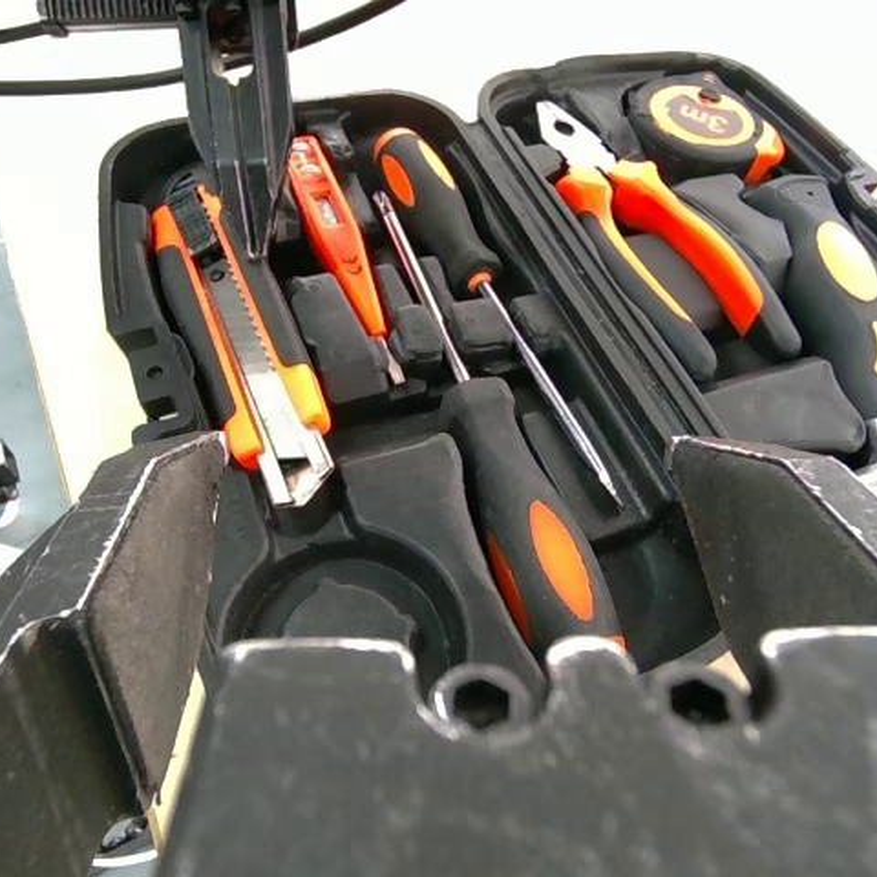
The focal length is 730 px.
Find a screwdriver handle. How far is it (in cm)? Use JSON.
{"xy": [432, 209], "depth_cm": 26.6}
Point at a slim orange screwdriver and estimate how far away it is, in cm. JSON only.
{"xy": [329, 223], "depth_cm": 25.6}
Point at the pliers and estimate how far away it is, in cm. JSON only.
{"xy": [605, 187], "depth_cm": 27.0}
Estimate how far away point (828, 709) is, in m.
0.046
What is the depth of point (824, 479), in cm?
7.2
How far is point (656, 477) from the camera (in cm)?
21.1
